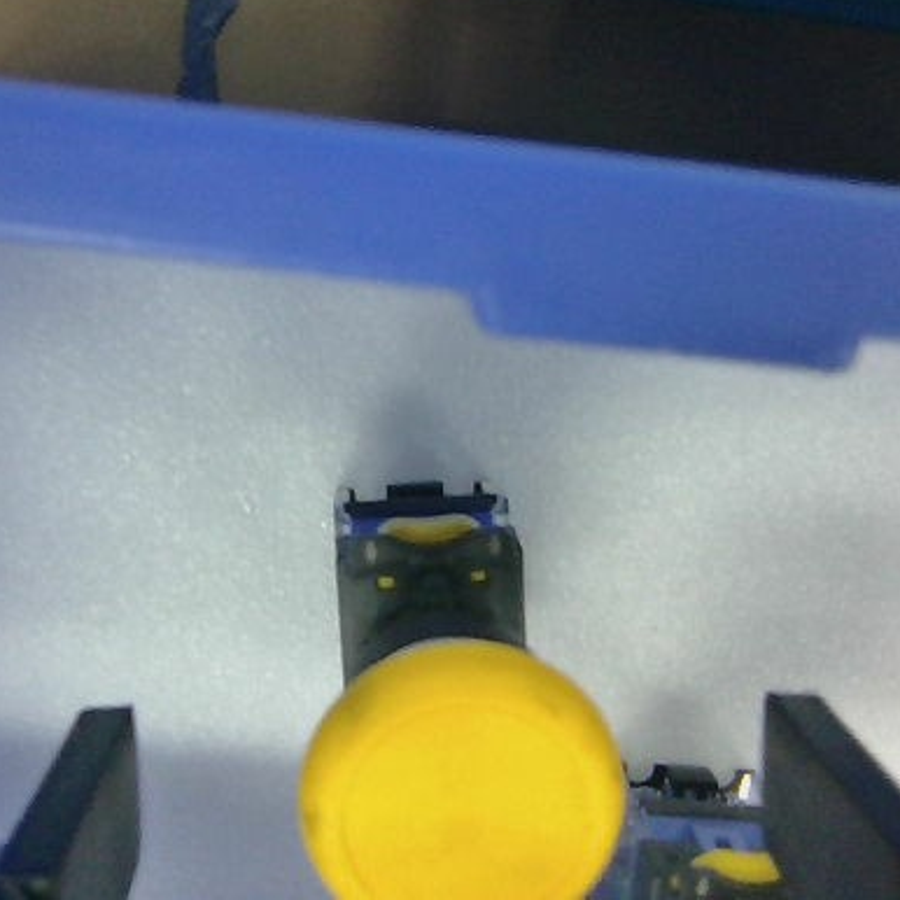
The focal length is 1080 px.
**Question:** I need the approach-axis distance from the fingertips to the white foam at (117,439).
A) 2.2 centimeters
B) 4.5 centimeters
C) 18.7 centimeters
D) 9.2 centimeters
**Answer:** B)

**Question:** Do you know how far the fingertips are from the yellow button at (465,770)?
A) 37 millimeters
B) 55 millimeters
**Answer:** A)

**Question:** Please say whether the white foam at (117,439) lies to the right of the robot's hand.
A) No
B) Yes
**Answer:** A)

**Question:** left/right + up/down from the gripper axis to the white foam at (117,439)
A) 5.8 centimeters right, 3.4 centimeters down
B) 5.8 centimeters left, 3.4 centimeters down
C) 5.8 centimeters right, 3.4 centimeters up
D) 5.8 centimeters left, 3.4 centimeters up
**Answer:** D)

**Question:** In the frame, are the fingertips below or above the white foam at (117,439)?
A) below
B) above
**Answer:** A)

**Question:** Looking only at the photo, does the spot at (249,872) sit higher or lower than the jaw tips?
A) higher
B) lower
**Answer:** B)

